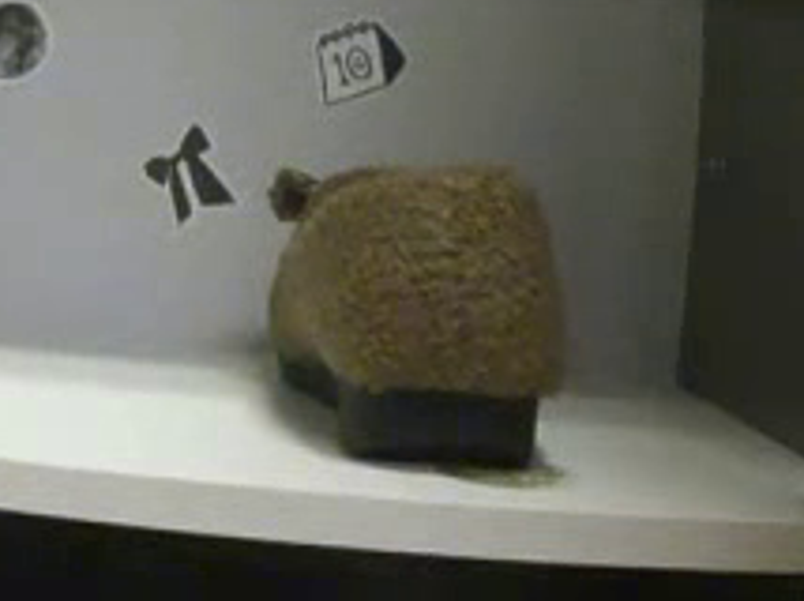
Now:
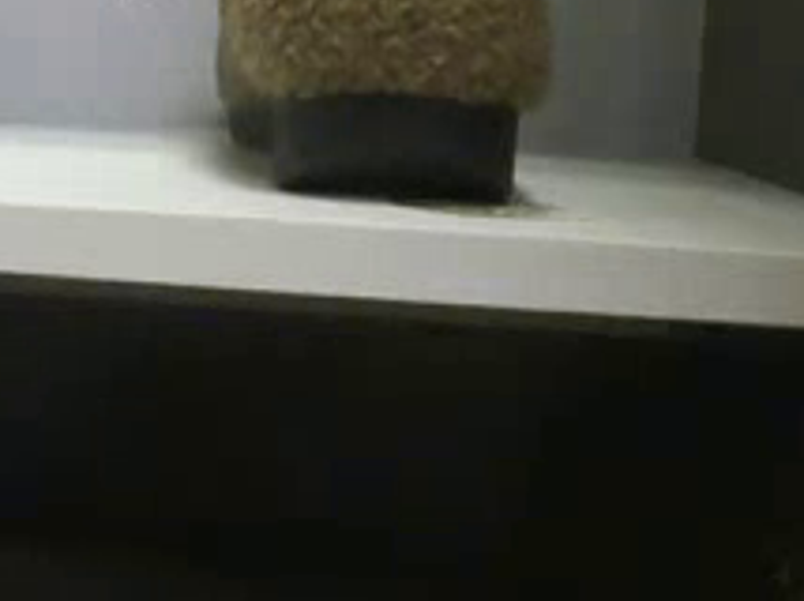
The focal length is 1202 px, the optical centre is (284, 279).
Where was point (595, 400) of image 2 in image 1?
[579, 584]
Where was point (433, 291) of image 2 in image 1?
[456, 547]
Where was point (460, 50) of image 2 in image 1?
[500, 358]
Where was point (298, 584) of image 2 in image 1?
out of view
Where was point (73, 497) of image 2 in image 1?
out of view
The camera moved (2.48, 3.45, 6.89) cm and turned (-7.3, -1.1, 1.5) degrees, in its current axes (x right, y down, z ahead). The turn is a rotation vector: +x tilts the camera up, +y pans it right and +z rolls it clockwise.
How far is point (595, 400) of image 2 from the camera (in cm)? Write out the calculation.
In image 1: (579, 584)
Lens distortion: too large to triangulate
Depth by eye ≈ 50.5 cm
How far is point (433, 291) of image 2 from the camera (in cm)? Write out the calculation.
In image 1: (456, 547)
Lens distortion: too large to triangulate
Depth by eye ≈ 22.3 cm
